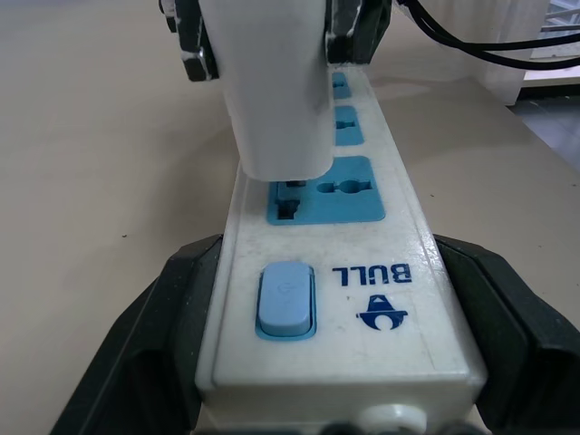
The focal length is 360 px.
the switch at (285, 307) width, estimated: 0.011m
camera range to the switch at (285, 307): 0.074m
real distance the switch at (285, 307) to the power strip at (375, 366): 0.021m
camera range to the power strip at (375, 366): 0.067m
